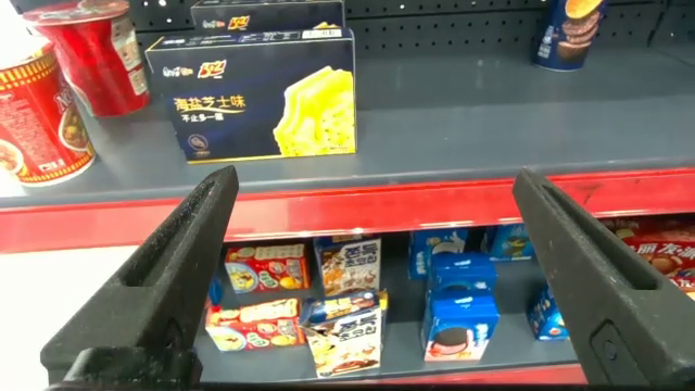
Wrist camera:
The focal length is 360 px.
1. Distance of the surface at column 580, row 227 from camera < 50 mm?
[a] No [b] Yes
a
2. Camera-to-surface at column 677, row 304 range?
[a] 72 mm [b] 149 mm [c] 34 mm
a
3. how far away is the surface at column 177, row 314 from the surface at column 109, row 294
(Unit: millimetres)
14 mm
